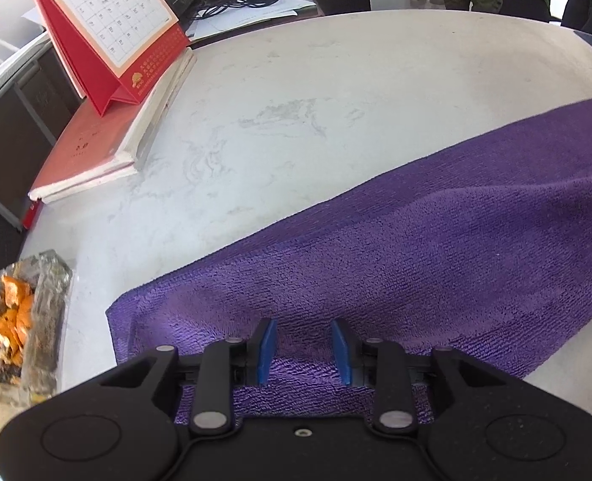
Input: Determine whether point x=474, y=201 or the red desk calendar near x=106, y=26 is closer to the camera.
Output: point x=474, y=201
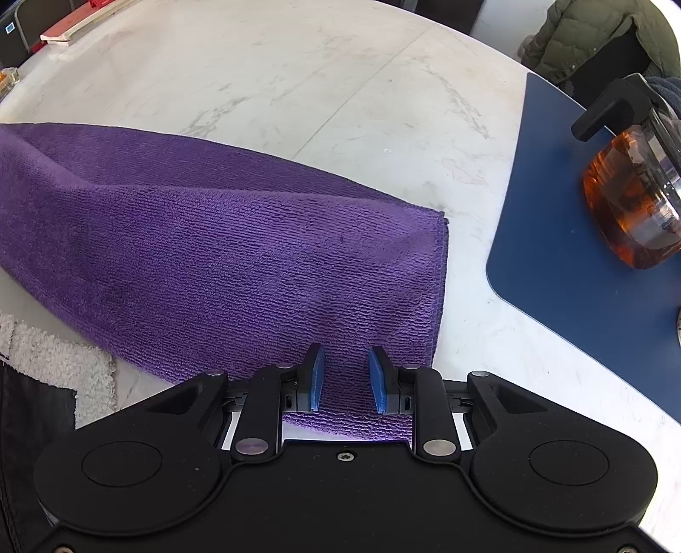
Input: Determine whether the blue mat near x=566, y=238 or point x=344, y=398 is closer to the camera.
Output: point x=344, y=398
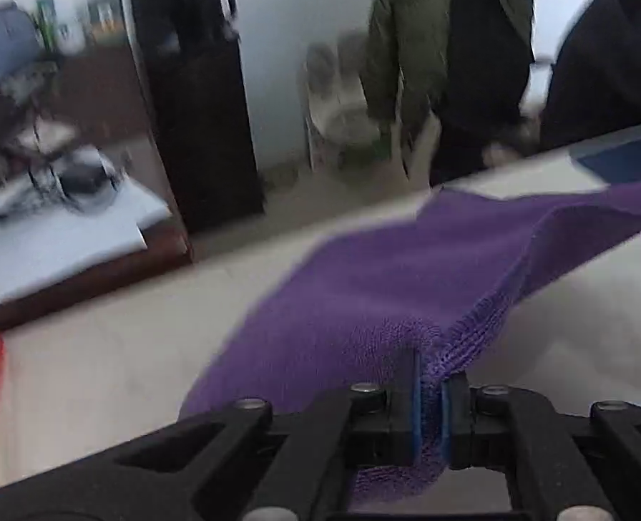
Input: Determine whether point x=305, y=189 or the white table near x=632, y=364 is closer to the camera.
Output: white table near x=632, y=364
